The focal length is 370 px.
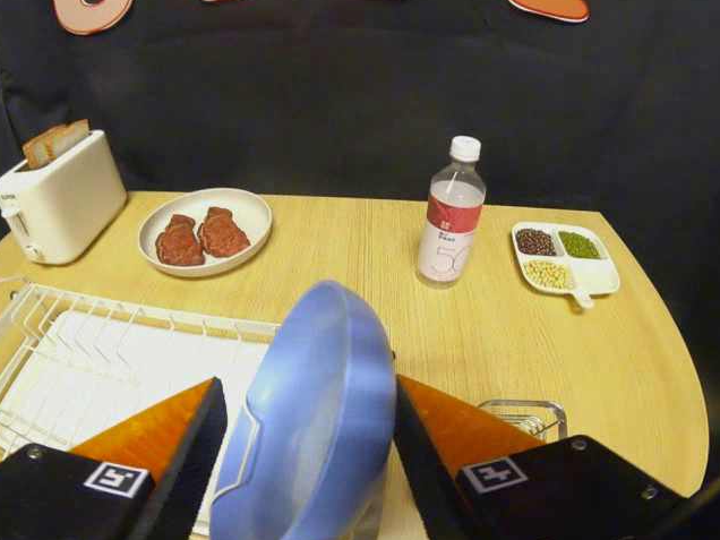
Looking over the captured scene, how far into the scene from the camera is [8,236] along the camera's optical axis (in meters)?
0.475

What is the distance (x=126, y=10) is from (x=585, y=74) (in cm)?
80.6

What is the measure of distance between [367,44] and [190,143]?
15.14 inches

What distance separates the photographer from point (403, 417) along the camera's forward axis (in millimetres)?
126

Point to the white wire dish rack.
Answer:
[20, 353]

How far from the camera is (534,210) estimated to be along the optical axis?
555 millimetres

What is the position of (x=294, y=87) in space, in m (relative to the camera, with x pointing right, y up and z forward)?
(-0.096, 0.331, 0.516)

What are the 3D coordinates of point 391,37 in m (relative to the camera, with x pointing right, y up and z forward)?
(0.061, 0.386, 0.445)

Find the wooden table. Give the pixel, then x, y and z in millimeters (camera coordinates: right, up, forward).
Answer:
[585, 366], at (248, -125, 336)

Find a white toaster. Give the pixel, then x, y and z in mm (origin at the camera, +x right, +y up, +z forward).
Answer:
(60, 203), at (-398, 93, 371)

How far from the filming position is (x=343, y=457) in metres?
0.095

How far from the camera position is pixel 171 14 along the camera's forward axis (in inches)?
16.18

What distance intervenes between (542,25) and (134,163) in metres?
0.833

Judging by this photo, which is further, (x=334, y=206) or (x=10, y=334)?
(x=334, y=206)

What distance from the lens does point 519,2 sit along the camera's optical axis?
0.372 m

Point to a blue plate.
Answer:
(308, 427)

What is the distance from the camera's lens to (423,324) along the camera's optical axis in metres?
0.388

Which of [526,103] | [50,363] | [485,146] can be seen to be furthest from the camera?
[485,146]

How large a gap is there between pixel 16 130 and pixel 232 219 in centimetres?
70.2

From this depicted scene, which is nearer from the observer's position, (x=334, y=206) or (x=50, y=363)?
(x=50, y=363)

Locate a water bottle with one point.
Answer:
(451,213)

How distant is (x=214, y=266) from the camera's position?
0.414 metres

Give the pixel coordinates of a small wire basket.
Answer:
(526, 419)
